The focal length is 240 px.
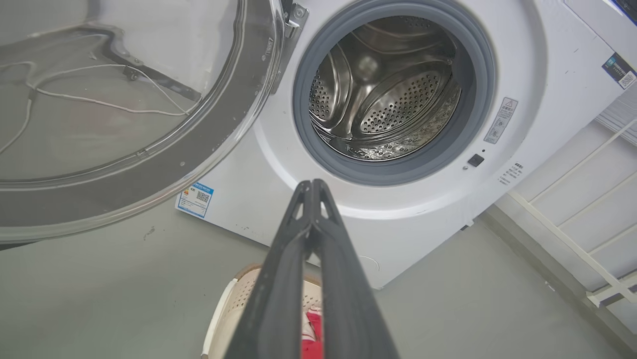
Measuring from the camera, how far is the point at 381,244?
0.605 meters

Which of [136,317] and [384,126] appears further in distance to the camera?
[384,126]

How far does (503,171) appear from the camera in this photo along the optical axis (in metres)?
0.464

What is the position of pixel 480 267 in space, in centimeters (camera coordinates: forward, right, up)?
(114.8, 78.0, -45.0)

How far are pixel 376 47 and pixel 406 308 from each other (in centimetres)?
80.9

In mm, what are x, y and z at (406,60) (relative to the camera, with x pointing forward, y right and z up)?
(724, 266, 337)

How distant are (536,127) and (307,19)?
42.8 cm

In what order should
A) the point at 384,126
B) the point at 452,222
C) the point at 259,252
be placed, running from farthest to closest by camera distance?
1. the point at 384,126
2. the point at 259,252
3. the point at 452,222

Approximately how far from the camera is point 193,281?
0.537 metres

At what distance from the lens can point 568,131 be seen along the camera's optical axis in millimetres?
406

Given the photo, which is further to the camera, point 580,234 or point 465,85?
point 580,234

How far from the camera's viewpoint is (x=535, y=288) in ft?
4.102

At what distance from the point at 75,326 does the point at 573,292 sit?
2.346 meters

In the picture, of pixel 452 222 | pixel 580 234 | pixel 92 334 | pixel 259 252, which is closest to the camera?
pixel 92 334

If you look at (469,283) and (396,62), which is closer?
(396,62)

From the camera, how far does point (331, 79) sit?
2.542 ft

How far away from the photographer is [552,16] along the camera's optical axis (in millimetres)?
329

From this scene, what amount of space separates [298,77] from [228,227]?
0.421m

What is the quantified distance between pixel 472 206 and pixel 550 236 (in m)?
1.640

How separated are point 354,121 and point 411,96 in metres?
0.200

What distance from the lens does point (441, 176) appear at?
506 mm

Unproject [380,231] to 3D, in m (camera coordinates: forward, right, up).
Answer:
(0.581, 0.151, -0.138)

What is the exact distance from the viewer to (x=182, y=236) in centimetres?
60.2
